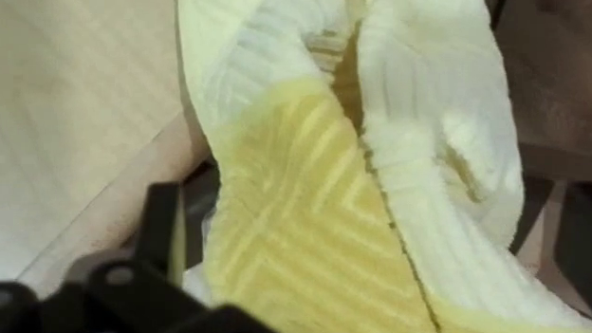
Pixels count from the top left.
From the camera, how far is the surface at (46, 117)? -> 13.5 inches or so.
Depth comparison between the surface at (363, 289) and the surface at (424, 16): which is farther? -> The surface at (424, 16), it's more distant.
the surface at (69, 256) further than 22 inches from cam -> no
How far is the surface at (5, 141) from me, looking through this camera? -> Its depth is about 13.5 inches.
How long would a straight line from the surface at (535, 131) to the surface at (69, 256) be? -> Around 38.9 inches, point to point.
